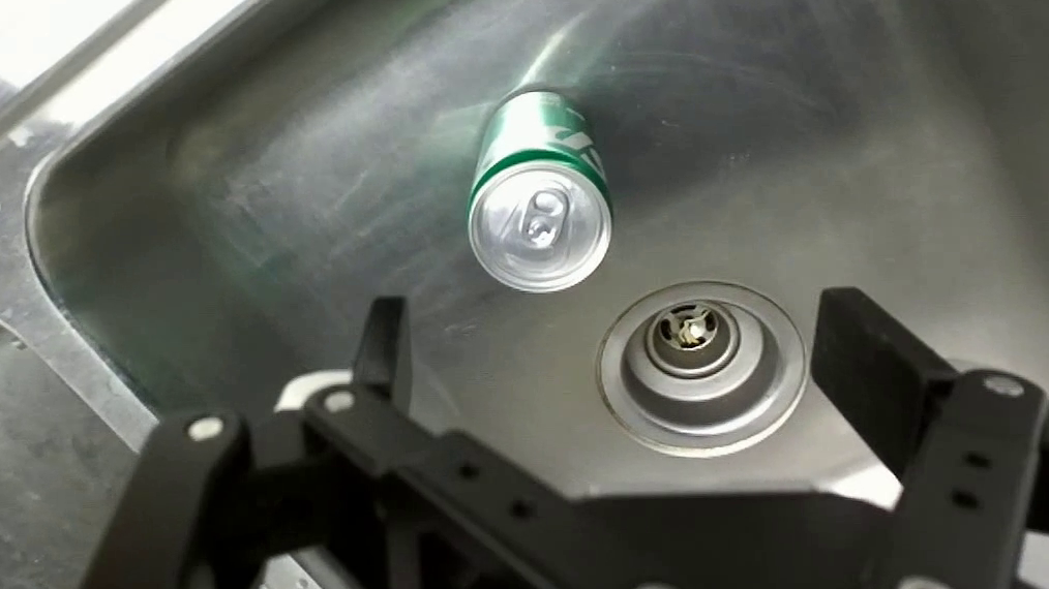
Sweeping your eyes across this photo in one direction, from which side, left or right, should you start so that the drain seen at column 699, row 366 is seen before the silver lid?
Right
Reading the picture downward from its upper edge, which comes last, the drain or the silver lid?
The drain
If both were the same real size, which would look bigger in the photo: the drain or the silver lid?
The silver lid
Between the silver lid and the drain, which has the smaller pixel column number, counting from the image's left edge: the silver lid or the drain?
The silver lid
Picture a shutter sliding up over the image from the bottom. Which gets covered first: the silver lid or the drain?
The drain
